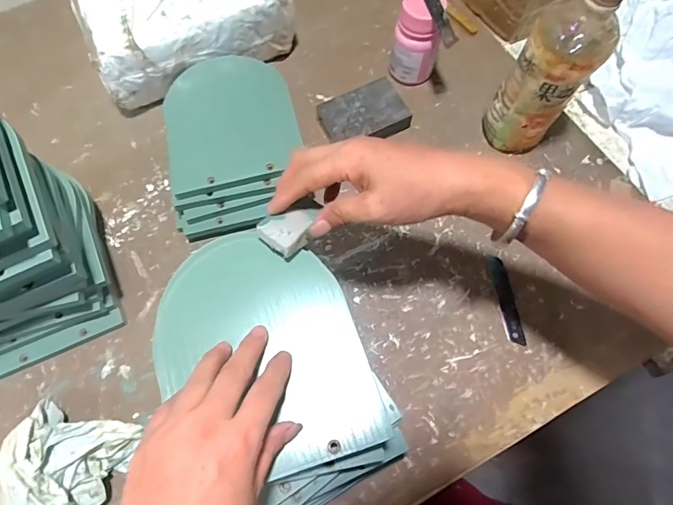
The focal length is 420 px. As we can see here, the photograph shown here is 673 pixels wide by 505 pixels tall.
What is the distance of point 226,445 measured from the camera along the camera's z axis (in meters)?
0.230

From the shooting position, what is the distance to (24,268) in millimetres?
322

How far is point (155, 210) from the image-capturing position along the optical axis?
50.7cm

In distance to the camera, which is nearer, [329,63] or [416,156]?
[416,156]

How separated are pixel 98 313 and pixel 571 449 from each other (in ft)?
4.503

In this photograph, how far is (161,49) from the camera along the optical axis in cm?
48.3

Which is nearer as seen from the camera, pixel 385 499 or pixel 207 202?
pixel 385 499

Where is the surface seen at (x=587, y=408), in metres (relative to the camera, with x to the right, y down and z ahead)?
(0.706, 0.442, 1.235)

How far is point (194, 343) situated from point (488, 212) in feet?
0.759

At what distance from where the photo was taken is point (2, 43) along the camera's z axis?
1.986 ft

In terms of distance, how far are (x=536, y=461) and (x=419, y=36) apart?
1.109 m

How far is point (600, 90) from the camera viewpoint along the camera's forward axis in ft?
1.879

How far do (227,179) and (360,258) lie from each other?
0.565ft

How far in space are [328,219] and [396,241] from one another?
0.188 metres

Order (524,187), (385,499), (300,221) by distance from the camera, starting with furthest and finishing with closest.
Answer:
(385,499) > (300,221) > (524,187)

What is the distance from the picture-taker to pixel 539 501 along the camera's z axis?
1.112 meters

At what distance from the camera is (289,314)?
1.076 feet

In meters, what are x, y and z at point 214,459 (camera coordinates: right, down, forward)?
(-0.066, 0.112, 0.223)

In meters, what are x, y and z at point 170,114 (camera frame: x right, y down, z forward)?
(-0.189, -0.156, 0.474)

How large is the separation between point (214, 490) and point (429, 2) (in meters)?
0.526

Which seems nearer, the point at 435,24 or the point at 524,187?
the point at 524,187

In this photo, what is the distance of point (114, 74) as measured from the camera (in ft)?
1.580

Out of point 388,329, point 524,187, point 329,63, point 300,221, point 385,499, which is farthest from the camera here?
point 329,63
